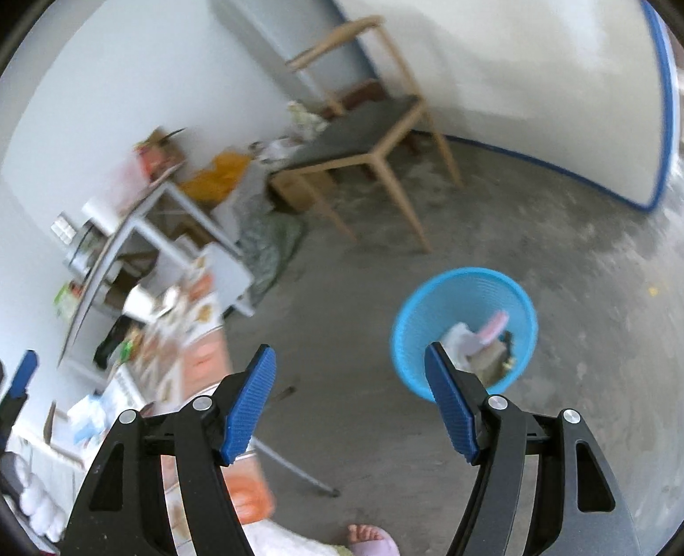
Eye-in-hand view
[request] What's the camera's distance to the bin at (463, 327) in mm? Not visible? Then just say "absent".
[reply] Maybe 547 mm.
